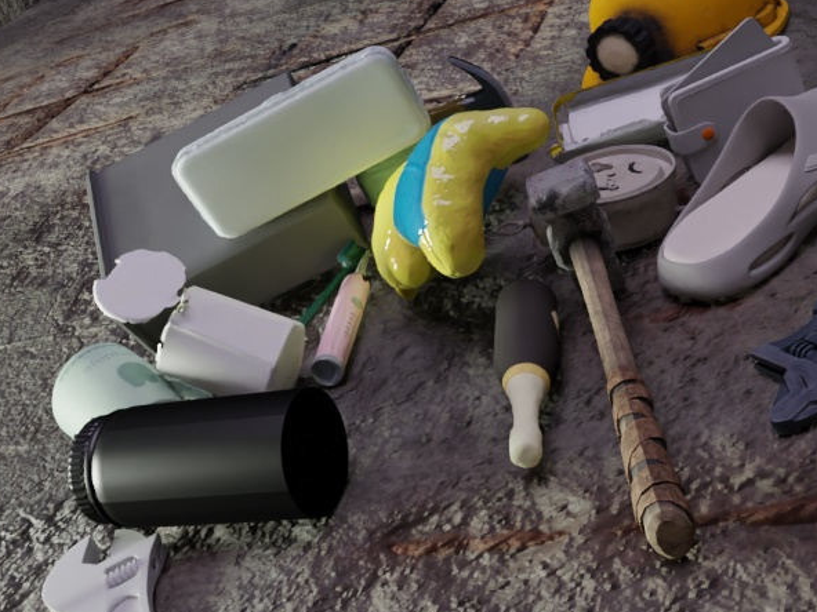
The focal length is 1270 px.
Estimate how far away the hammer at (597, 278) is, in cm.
80.4
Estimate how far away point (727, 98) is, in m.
1.016
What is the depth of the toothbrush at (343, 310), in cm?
108.2
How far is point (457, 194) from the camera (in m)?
0.944
